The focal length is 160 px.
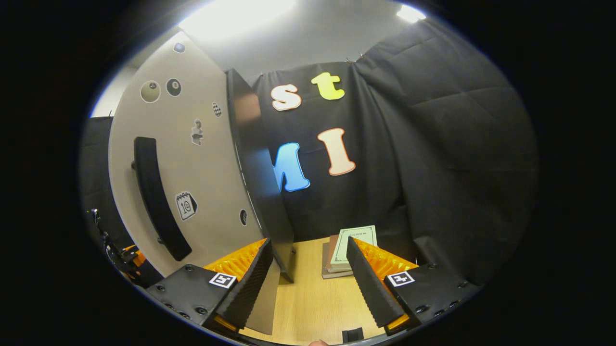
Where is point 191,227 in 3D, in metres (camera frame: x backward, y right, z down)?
(-0.179, -0.187, 0.092)

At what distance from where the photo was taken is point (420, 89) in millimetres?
510

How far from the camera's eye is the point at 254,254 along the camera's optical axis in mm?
101

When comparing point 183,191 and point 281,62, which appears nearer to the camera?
point 183,191

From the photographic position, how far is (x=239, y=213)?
0.335 m

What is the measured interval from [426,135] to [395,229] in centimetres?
62.8

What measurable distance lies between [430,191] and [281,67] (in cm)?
136.2

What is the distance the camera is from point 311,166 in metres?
0.872

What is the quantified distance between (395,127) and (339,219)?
27.18 inches

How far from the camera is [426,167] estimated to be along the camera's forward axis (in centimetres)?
61.0

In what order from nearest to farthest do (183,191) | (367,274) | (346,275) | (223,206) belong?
(367,274)
(183,191)
(223,206)
(346,275)

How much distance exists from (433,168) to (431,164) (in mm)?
24

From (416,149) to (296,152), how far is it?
0.661m

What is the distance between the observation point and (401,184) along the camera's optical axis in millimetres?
754

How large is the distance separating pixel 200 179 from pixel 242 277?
0.784 ft

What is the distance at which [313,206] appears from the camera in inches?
34.64

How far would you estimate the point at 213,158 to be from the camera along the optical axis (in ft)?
0.940

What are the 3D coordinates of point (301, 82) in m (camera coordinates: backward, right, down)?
(-0.877, -0.048, -0.732)

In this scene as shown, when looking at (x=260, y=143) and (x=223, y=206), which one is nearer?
(x=223, y=206)

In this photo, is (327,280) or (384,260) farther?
(327,280)

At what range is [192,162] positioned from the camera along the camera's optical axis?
0.720ft

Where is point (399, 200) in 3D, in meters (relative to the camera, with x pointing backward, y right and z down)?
(-0.772, 0.524, 0.155)

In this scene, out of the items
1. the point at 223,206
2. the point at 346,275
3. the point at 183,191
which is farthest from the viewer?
the point at 346,275
